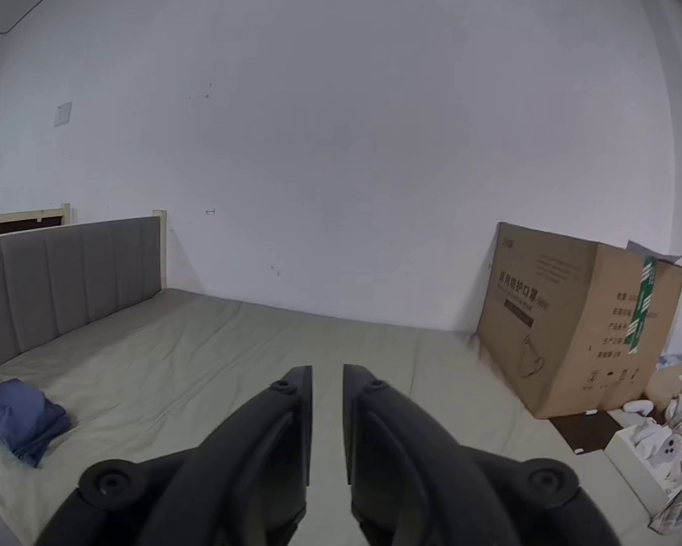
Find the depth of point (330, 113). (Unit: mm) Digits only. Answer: 1021
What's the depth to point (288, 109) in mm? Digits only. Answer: 1025
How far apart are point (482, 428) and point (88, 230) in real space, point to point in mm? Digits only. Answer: 1333
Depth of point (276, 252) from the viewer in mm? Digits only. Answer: 1172
